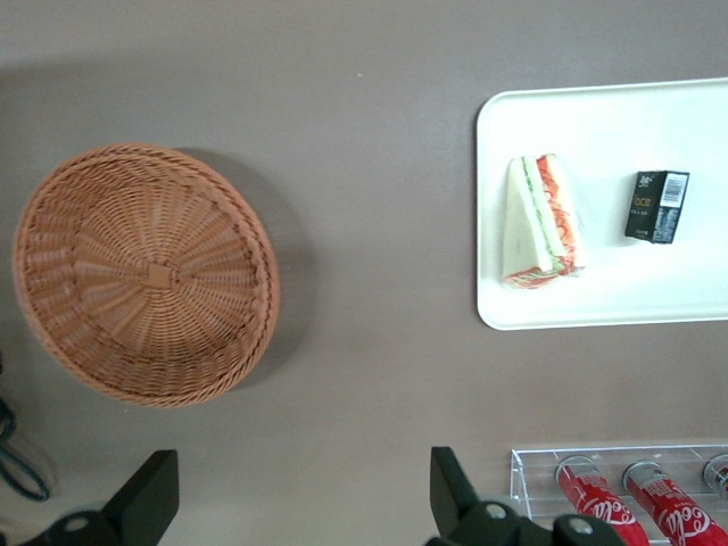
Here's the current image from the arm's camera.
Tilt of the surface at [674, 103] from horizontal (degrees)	0
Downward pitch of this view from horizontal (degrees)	78
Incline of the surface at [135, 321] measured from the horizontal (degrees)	2
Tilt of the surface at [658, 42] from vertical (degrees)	90
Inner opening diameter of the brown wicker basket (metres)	0.271
